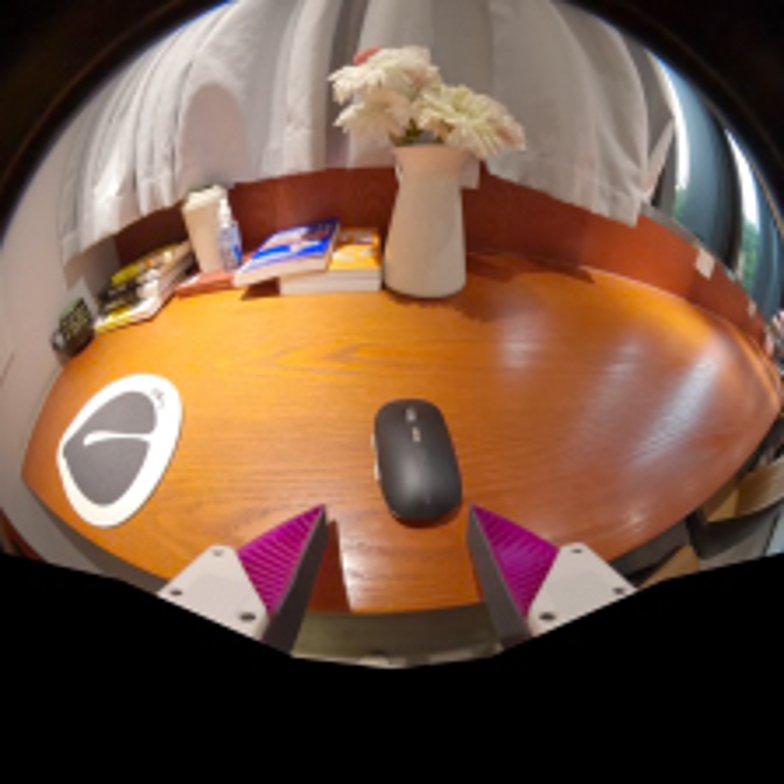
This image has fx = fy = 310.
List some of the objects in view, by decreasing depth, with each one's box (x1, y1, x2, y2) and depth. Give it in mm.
- book: [175, 270, 234, 298], 438 mm
- book: [276, 228, 382, 294], 416 mm
- book: [231, 217, 340, 287], 414 mm
- clear plastic bottle: [217, 200, 242, 270], 400 mm
- white vase: [385, 144, 469, 298], 373 mm
- white cup: [182, 186, 228, 273], 363 mm
- black computer mouse: [374, 399, 462, 522], 201 mm

